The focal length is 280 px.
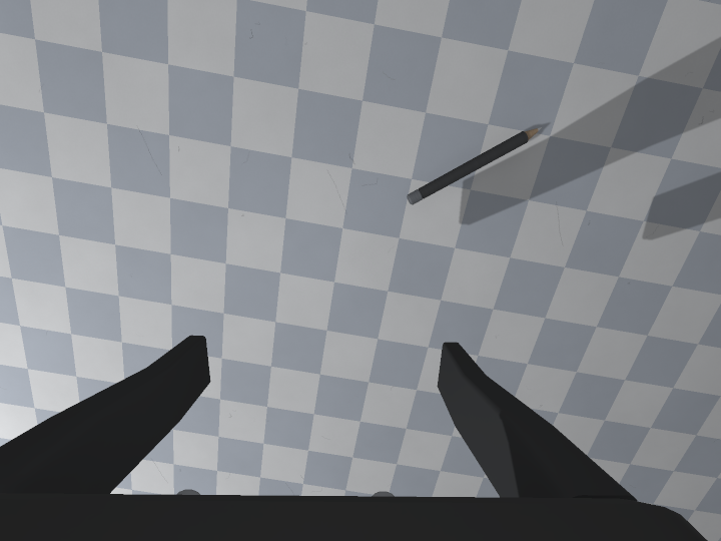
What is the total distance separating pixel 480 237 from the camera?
0.188 metres

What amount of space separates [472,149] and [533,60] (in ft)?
0.181

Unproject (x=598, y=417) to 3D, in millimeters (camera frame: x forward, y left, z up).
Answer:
(224, -189, -117)

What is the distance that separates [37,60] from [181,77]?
84 millimetres

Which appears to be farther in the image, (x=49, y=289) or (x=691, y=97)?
(x=49, y=289)

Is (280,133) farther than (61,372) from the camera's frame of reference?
No

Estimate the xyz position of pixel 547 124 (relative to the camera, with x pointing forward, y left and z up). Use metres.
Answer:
(0.169, -0.111, 0.087)

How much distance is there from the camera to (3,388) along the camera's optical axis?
22.9 centimetres

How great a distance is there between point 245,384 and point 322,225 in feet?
0.462

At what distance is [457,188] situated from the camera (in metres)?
0.180

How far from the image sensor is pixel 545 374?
21.5 cm

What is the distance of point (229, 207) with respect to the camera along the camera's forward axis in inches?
7.33

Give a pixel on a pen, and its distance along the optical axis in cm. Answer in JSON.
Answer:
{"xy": [472, 165], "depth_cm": 16.9}

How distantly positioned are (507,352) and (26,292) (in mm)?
356

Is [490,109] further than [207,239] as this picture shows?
No

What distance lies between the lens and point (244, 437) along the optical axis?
0.238 meters

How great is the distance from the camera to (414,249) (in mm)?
191

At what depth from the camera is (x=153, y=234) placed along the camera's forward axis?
0.192 meters
